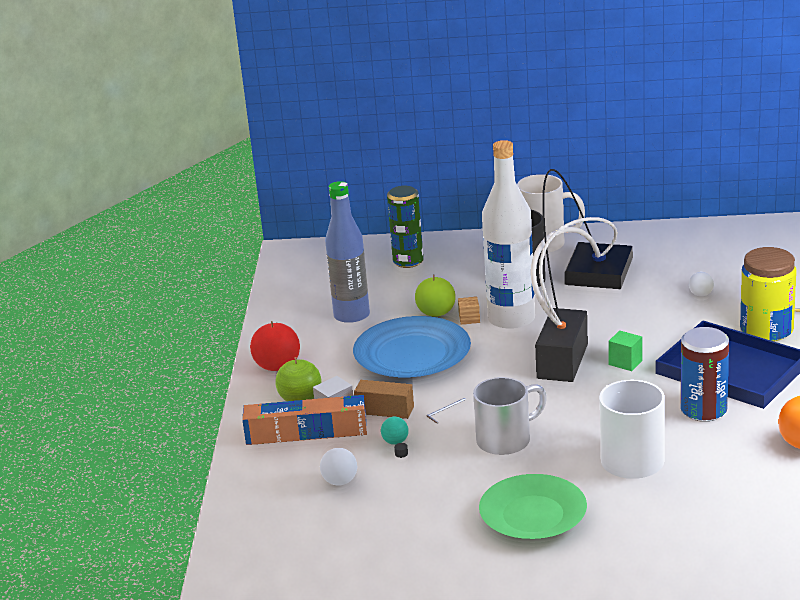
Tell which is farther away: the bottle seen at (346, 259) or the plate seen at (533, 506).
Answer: The bottle is further.
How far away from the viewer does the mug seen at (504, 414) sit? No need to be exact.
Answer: Around 227 cm.
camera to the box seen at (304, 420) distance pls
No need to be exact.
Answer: It's roughly 236 cm from the lens.
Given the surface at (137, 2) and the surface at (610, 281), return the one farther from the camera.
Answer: The surface at (137, 2) lies farther out.
